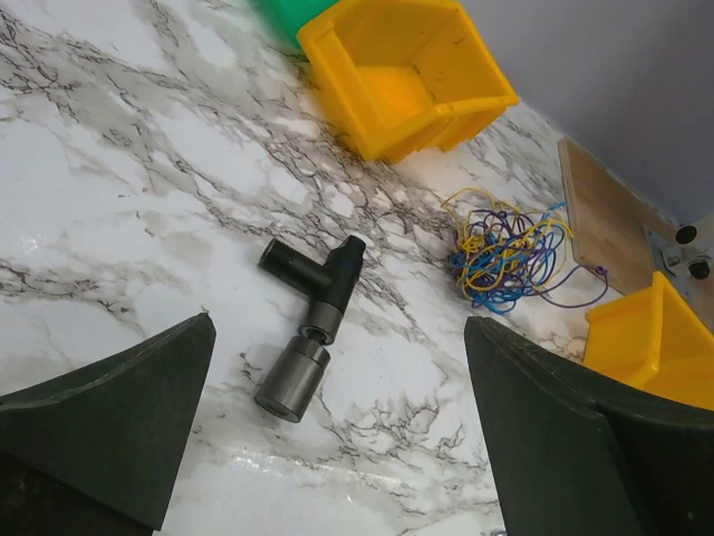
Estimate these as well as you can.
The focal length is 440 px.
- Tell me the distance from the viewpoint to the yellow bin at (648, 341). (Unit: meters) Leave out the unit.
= 0.378
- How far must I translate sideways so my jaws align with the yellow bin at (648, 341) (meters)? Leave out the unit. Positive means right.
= +0.259
